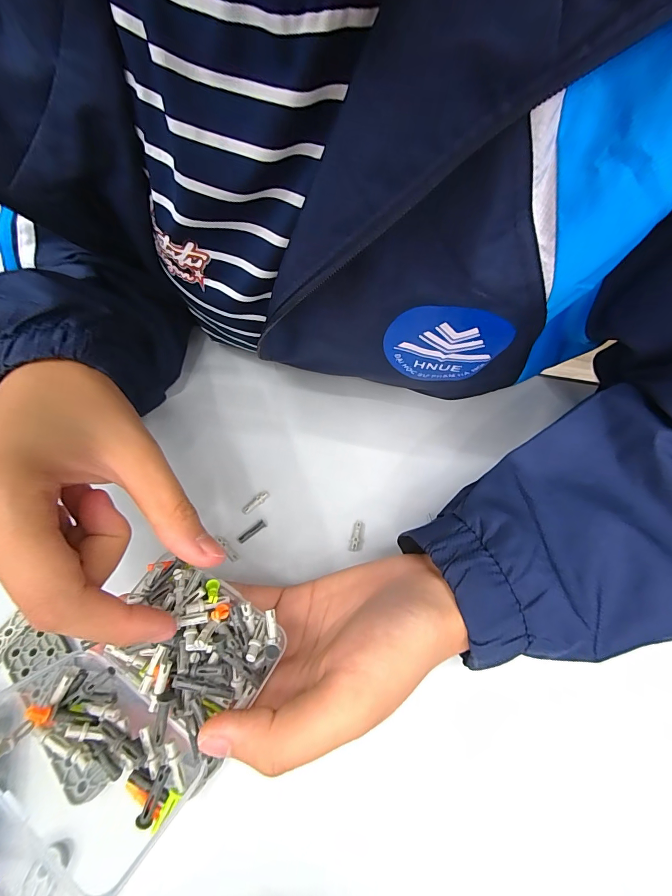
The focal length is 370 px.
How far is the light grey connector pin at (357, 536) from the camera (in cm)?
23.5
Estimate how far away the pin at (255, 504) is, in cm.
24.6
